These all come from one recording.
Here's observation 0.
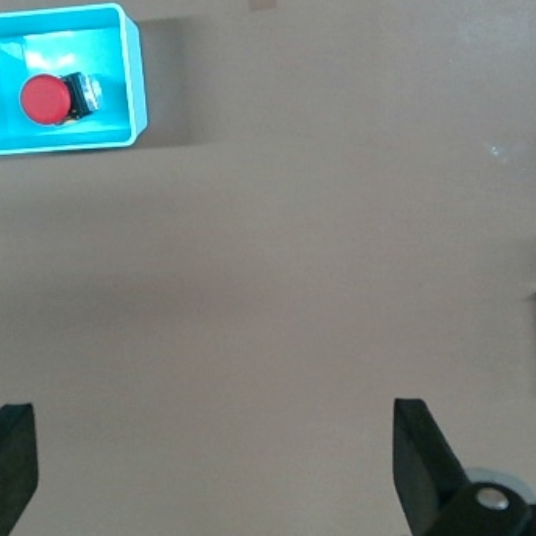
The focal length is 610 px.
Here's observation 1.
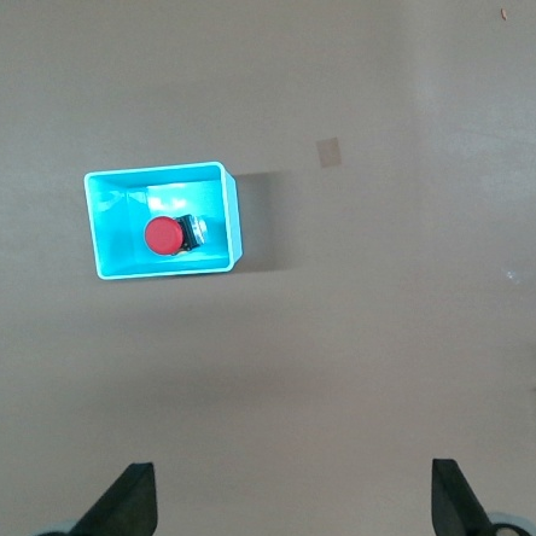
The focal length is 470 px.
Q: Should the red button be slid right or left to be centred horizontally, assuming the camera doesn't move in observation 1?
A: right
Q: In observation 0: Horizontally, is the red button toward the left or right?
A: left
